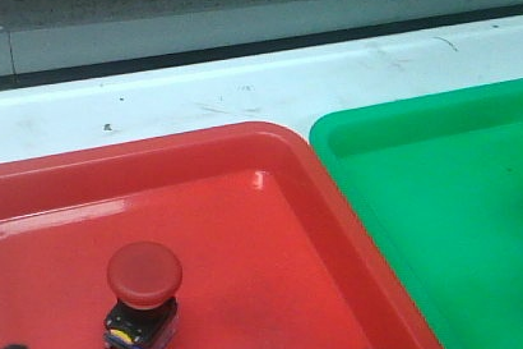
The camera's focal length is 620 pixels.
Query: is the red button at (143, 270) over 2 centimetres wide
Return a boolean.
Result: true
